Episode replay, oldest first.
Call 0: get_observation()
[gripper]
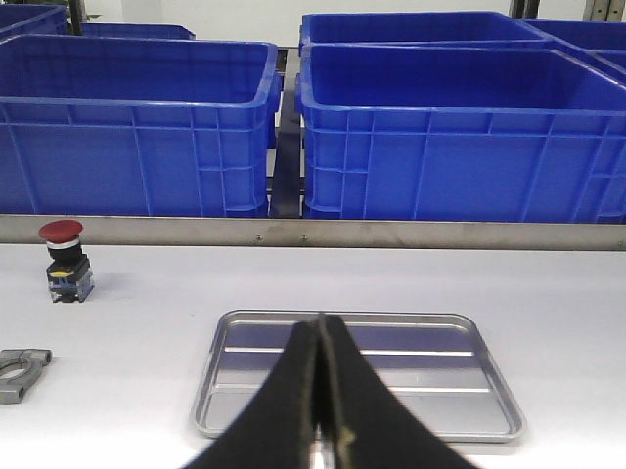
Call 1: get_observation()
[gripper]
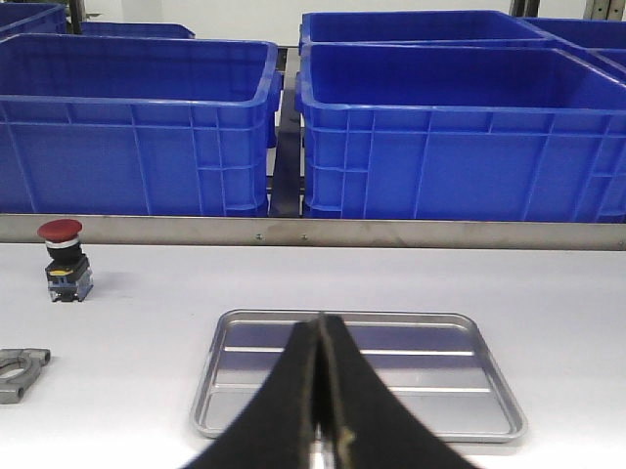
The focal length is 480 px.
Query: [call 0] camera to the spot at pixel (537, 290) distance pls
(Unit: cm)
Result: 51.4
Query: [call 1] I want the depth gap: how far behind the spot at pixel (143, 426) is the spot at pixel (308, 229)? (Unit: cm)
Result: 25.7
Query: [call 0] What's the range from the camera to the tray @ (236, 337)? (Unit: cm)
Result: 42.7
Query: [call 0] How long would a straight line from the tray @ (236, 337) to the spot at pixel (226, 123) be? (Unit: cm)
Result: 23.6
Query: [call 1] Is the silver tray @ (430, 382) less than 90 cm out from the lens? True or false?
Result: true
